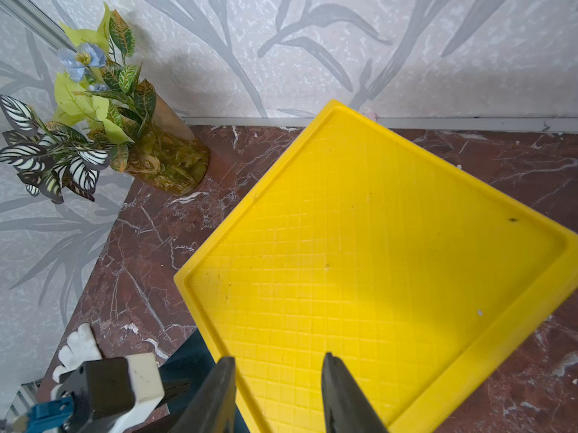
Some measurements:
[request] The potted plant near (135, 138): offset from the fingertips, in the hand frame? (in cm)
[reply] 24.1cm left, 2.1cm up, 37.1cm forward
